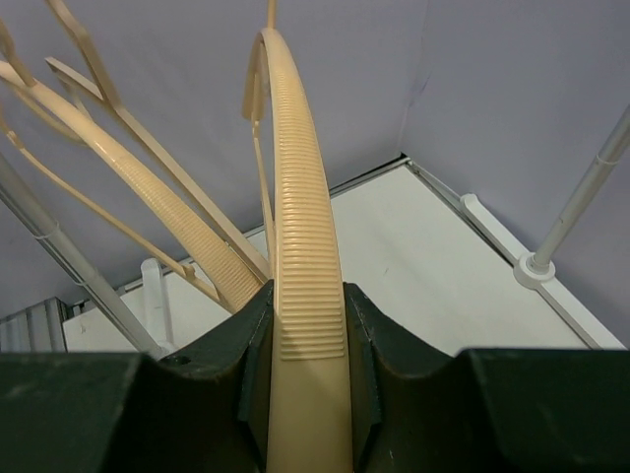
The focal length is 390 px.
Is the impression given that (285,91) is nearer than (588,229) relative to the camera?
Yes

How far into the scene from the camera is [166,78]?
500 mm

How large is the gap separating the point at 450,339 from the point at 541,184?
278 millimetres

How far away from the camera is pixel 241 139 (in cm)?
63.0

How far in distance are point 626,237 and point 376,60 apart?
18.07 inches

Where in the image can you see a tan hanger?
(303,265)

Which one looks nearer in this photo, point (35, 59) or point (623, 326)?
point (35, 59)

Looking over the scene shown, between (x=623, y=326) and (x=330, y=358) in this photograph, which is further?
(x=623, y=326)

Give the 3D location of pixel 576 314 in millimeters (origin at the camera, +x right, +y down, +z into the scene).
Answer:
(404, 122, 588)

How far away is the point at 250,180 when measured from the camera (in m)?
0.702

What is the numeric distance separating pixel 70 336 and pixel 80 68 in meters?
0.417

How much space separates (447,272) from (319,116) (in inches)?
13.86

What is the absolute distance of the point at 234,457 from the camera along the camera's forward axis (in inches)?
2.76

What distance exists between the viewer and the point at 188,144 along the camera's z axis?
58.4cm

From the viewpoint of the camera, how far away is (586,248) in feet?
1.870

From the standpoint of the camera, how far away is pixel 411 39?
674mm

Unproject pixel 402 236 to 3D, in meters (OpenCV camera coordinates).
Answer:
(0.166, 0.002, 0.721)

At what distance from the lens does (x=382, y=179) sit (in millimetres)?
815
